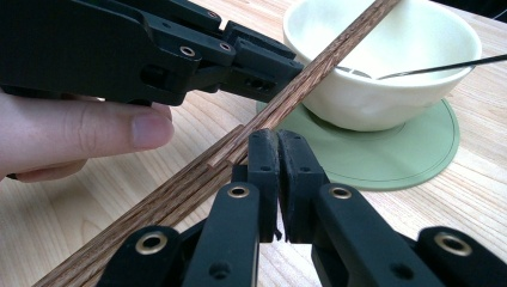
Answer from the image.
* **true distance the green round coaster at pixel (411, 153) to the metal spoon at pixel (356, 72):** 76 mm
